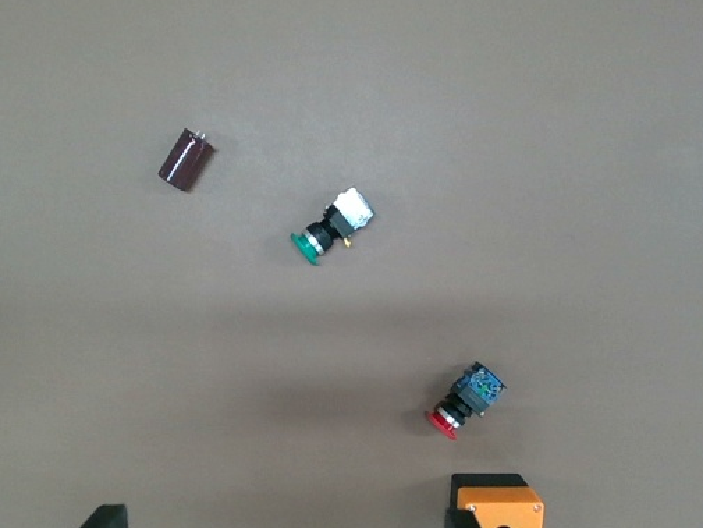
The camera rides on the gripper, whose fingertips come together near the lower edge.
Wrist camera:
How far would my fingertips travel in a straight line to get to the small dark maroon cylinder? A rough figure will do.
16 inches

